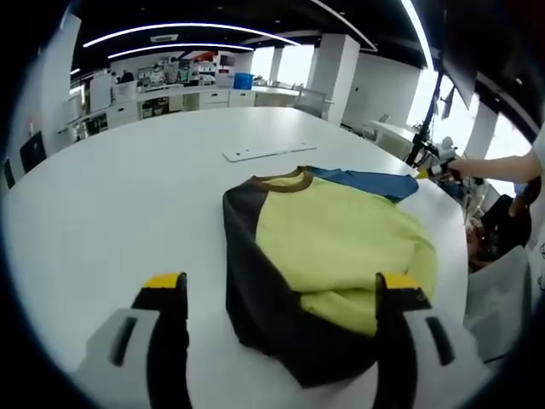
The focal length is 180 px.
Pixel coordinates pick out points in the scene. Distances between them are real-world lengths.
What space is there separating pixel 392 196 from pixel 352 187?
0.353 ft

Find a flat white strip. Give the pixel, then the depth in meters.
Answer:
(268, 151), 0.458 meters

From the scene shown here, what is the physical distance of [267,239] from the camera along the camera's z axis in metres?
0.23

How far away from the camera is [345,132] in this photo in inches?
33.03

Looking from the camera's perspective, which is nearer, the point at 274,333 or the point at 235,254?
the point at 274,333

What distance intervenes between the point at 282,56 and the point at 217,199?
6956mm

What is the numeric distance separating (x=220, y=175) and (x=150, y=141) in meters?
0.32

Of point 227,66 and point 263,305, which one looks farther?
point 227,66

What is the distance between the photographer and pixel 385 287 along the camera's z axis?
0.255ft

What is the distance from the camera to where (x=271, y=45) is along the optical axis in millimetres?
5063

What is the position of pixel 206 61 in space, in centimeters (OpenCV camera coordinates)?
(-243.2, -457.3, 430.3)

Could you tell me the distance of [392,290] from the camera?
73mm

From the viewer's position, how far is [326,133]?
28.66 inches

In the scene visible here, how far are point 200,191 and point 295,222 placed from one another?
168 mm

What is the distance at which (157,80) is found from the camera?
3.43 meters

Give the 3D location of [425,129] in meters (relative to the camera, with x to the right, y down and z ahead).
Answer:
(0.813, -0.386, 0.697)

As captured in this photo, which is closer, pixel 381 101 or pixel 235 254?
pixel 235 254

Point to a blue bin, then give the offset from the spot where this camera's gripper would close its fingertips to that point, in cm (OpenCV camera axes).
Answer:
(243, 79), offset (-52.0, -176.4, 200.3)

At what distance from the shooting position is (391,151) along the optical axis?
2143 millimetres
